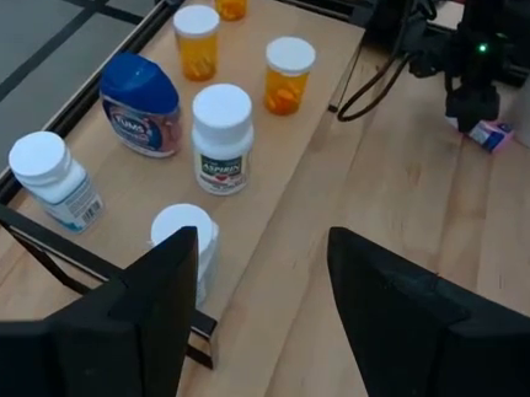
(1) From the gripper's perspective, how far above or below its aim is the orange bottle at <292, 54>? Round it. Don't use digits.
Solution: up four centimetres
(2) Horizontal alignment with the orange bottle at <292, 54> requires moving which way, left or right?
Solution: right
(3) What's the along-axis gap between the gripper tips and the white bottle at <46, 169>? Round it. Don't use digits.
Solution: sixteen centimetres
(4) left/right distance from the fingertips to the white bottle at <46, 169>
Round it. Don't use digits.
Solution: left fourteen centimetres
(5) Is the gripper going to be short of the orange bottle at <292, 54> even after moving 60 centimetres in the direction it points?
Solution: no
